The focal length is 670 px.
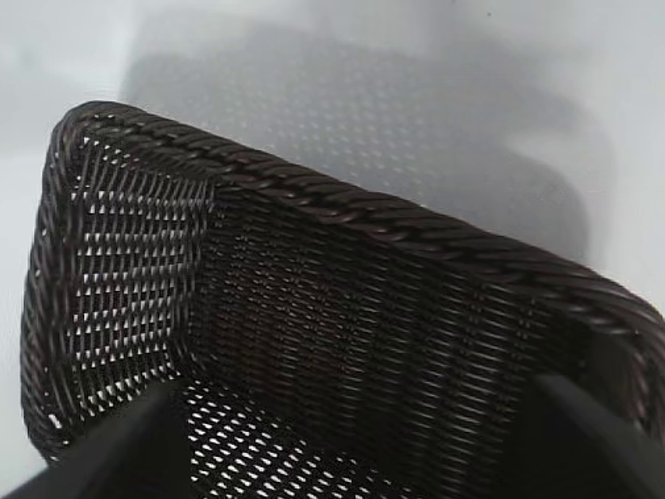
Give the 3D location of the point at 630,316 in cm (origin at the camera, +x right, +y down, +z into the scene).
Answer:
(8.9, 2.0, 20.3)

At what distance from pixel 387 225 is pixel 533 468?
0.419 feet

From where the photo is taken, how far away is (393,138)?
345 mm

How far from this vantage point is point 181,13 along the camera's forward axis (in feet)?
1.305

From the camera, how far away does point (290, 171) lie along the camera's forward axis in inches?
10.05

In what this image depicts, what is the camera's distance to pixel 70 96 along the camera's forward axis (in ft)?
1.425

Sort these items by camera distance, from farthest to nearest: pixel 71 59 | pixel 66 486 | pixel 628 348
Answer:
1. pixel 71 59
2. pixel 628 348
3. pixel 66 486

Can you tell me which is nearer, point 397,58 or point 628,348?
point 628,348

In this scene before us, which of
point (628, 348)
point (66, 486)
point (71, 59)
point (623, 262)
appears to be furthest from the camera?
point (71, 59)

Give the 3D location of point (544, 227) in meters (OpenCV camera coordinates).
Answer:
(0.099, -0.010, 0.315)

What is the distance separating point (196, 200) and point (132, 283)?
0.185 ft

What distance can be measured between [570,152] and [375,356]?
13.7 cm

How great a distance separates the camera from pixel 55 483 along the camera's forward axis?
0.276ft

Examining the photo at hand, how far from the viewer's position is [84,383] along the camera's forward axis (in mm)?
358

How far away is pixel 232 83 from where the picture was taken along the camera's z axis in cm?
38.4

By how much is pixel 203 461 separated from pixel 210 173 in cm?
15.7

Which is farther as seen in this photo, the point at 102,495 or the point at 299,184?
the point at 299,184

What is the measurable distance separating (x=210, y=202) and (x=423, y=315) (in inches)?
5.32

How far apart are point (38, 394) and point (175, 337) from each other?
0.079 m

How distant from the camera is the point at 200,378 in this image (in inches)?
15.51

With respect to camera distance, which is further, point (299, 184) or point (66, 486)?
point (299, 184)

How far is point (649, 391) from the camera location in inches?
7.85

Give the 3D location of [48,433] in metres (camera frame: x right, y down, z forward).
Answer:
(-0.143, 0.093, 0.344)
